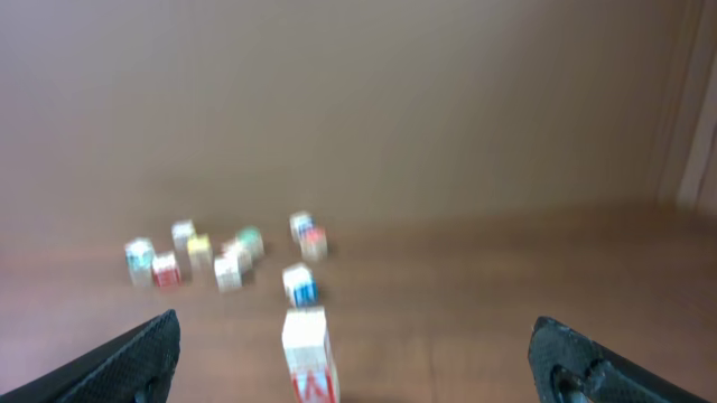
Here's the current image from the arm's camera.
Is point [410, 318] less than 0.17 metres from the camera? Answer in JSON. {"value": false}
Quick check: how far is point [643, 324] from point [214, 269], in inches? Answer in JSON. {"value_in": 20.8}
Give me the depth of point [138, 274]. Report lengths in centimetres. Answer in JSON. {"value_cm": 52.4}
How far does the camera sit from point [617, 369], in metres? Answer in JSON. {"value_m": 0.066}
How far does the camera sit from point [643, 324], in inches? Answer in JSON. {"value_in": 14.1}
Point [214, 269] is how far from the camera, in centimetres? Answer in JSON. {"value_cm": 53.8}
